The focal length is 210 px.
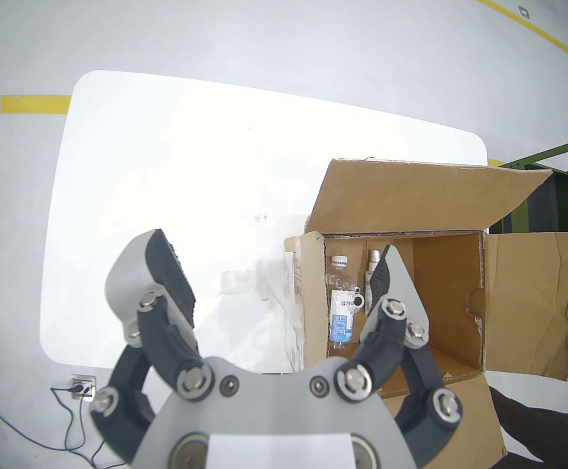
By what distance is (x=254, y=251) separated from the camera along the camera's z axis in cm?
43.6

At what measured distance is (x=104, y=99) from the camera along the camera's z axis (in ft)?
1.311

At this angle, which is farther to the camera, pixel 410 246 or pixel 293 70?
pixel 293 70

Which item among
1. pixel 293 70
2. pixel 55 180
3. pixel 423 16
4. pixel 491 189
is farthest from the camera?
pixel 423 16

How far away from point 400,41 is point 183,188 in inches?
65.03

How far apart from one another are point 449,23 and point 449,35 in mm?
112

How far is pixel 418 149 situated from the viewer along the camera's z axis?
1.644 ft

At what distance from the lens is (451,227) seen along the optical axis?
12.04 inches

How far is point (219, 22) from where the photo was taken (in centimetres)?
103.9

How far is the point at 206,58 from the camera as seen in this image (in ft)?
3.355

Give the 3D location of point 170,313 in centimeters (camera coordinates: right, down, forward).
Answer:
(-4.2, 3.1, 8.3)

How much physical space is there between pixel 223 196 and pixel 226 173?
1.87 inches

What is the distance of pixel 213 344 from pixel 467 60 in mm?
2195

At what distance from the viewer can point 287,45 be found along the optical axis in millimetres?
1090

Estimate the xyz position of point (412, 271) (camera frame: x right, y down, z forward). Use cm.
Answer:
(31.2, 7.9, 47.5)

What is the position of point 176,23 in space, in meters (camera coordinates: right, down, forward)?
(-0.517, -1.097, 1.005)

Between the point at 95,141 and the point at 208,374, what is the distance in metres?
0.526

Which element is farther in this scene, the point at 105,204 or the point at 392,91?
the point at 392,91

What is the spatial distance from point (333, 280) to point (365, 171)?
25.1 cm

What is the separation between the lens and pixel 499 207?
26.8 centimetres

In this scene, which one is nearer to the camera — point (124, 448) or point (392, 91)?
point (124, 448)

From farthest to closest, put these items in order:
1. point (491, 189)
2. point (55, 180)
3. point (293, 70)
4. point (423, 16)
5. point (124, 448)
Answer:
point (423, 16)
point (293, 70)
point (55, 180)
point (491, 189)
point (124, 448)

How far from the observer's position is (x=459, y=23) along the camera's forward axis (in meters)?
1.299
